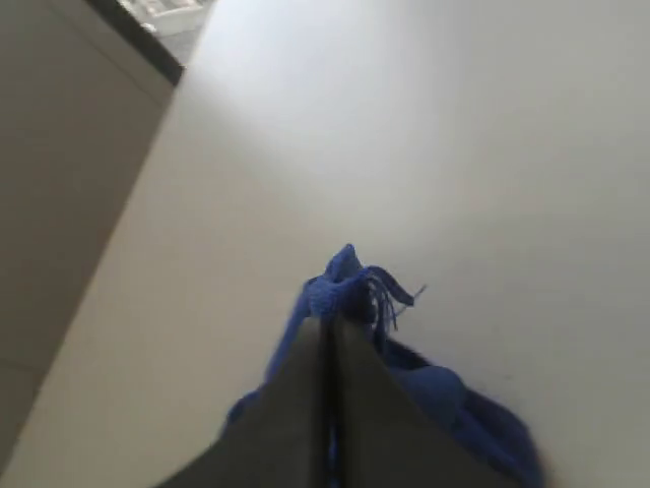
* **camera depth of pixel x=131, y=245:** 56 centimetres
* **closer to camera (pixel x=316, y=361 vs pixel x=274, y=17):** pixel x=316, y=361
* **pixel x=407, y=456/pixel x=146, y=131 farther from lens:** pixel x=146, y=131
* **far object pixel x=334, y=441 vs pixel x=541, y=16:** pixel x=541, y=16
